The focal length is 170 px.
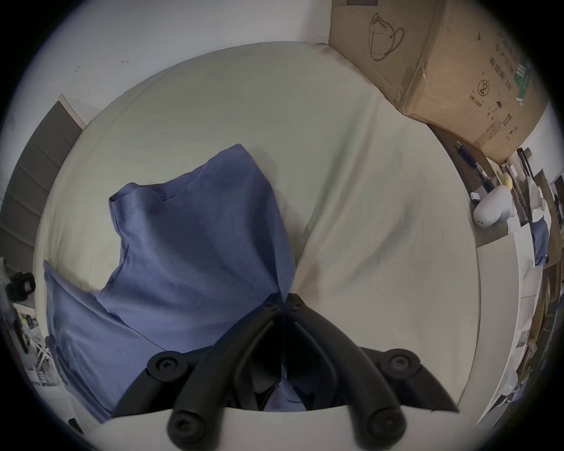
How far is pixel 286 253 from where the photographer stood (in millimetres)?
111

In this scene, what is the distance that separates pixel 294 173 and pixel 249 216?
0.178 ft

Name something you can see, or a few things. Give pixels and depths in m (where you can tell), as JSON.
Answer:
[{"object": "cluttered desk", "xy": [500, 244]}, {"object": "cloth", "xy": [194, 244], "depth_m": 0.116}]

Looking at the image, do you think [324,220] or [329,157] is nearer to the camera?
[324,220]

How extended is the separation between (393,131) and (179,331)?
309 mm

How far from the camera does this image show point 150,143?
0.169 metres

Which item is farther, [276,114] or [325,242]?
[276,114]

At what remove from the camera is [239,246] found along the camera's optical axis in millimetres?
114

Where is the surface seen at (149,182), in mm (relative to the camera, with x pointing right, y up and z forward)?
(-145, 47, 143)

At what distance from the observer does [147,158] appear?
0.518 ft

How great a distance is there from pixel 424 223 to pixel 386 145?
96 millimetres

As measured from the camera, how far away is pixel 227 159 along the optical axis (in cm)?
13.2

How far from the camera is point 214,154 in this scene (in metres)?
0.150

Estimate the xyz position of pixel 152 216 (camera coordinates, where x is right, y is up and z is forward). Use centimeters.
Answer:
(-10.9, 0.8, 11.5)

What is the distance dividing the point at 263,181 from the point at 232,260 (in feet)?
0.211

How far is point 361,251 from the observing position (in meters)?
0.114

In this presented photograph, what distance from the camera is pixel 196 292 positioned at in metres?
0.104
